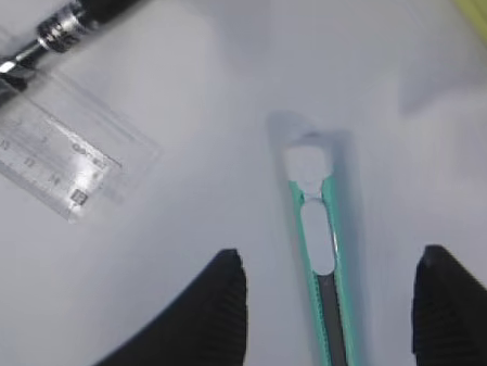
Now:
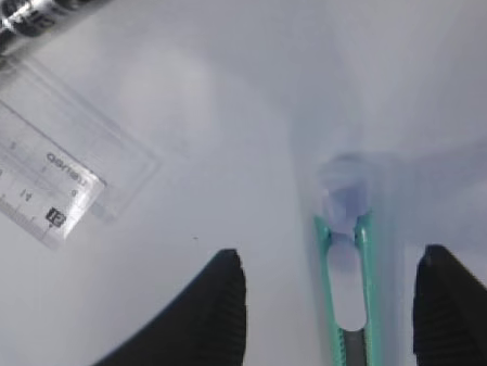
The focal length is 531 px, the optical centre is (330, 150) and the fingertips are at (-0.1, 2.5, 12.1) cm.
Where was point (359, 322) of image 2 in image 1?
[329, 266]
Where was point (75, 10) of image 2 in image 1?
[95, 30]
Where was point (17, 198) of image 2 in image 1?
[46, 182]
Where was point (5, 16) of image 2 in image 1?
[40, 37]
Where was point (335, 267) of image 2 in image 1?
[307, 220]
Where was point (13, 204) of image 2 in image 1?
[42, 188]
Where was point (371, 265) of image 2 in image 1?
[335, 217]
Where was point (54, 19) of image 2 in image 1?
[79, 37]
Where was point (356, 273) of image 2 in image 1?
[324, 224]
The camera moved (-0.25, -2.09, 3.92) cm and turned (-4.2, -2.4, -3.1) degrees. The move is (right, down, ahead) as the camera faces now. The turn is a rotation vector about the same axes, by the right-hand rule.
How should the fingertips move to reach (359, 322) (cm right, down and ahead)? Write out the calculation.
In image 1: (329, 266)
Lens distortion: small
With the camera's turn undone = (329, 266) rotated by (4.2, 2.4, 3.1) degrees = (346, 226)
Shift in y = 226 − 322 = -96 px
Pixels from centre = 226 − 150 = 76 px
Depth = (focal length × move down − pixels from centre × move ahead) / shift = (531 × (-2.09) − 76 × 3.92) / (-96) = (-1109.79 − 297.92) / (-96) = -1407.71 / (-96) = 14.7 cm
Right of the camera = (x − centre x) × depth / focal length = (359 − 330) × 14.7 / 531 = 0.8 cm
Down from the camera = (y − centre y) × depth / focal length = (322 − 150) × 14.7 / 531 = 4.8 cm
Offset = (right, down, depth) − fingertips = (0.8, 4.8, 14.7) − (-0.1, 2.5, 12.1) = (0.9, 2.3, 2.6) cm
Between the fingers? no
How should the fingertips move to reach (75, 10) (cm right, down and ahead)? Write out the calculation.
In image 1: (95, 30)
Lens distortion: small
With the camera's turn undone = (95, 30) rotated by (4.2, 2.4, 3.1) degrees = (125, -21)
Shift in x = 125 − 75 = 50 px
Pixels from centre = 125 − 330 = -205 px
Depth = (focal length × move right − pixels from centre × move ahead) / shift = (531 × (-0.25) − (-205) × 3.92) / 50 = (-132.75 − (-803.6)) / 50 = 670.85 / 50 = 13.4 cm
Right of the camera = (x − centre x) × depth / focal length = (75 − 330) × 13.4 / 531 = -6.4 cm
Down from the camera = (y − centre y) × depth / focal length = (10 − 150) × 13.4 / 531 = -3.5 cm
Offset = (right, down, depth) − fingertips = (-6.4, -3.5, 13.4) − (-0.1, 2.5, 12.1) = (-6.3, -6.0, 1.3) cm
Between the fingers? no
